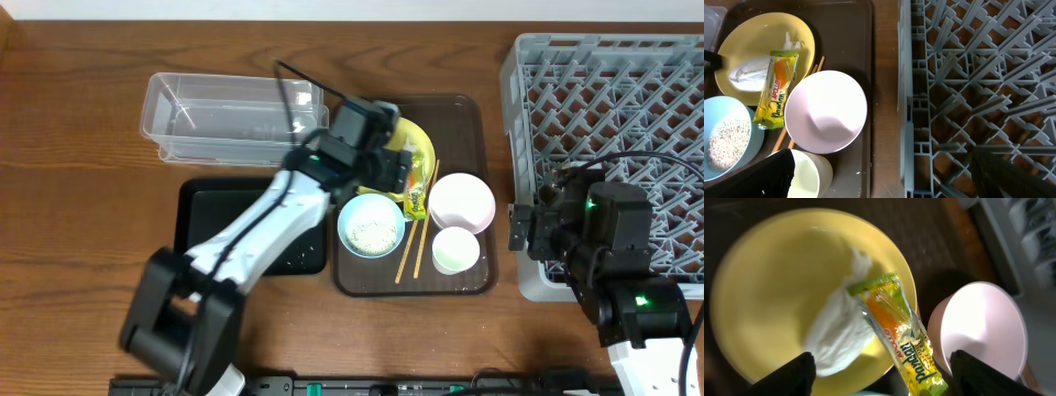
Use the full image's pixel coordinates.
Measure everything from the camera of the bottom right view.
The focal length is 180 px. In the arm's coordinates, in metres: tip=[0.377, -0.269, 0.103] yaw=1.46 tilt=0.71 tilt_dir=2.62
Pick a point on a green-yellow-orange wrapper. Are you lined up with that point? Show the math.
Green-yellow-orange wrapper: pixel (902, 335)
Spot straight below the gripper: (853, 347)
Error right in the picture ≈ 0.046 m
Error up in the picture ≈ 0.011 m
Picture right, in the arm's axes = (cos(yaw), sin(yaw)) = (cos(1.46), sin(1.46)) = (0.111, 0.994)
Picture up, in the arm's axes = (-sin(yaw), cos(yaw)) = (-0.994, 0.111)
Move = error right × picture right + error up × picture up = 0.046 × (0.111, 0.994) + 0.011 × (-0.994, 0.111) = (-0.006, 0.047) m
Goal = tip + move = (0.377, -0.269) + (-0.006, 0.047) = (0.371, -0.222) m
Length of the move = √((-0.006)² + 0.047²) = 0.047 m
Lined up (within 0.02 m)? 0.047 ≥ 0.02, so no
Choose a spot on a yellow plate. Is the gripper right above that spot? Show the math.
Yellow plate: pixel (775, 292)
Spot straight below the gripper: (853, 347)
Error right in the picture ≈ -0.076 m
Error up in the picture ≈ 0.052 m
Picture right, in the arm's axes = (cos(yaw), sin(yaw)) = (cos(1.46), sin(1.46)) = (0.111, 0.994)
Picture up, in the arm's axes = (-sin(yaw), cos(yaw)) = (-0.994, 0.111)
Move = error right × picture right + error up × picture up = -0.076 × (0.111, 0.994) + 0.052 × (-0.994, 0.111) = (-0.060, -0.070) m
Goal = tip + move = (0.377, -0.269) + (-0.060, -0.070) = (0.317, -0.339) m
Length of the move = √((-0.060)² + (-0.070)²) = 0.092 m
Lined up (within 0.02 m)? 0.092 ≥ 0.02, so no
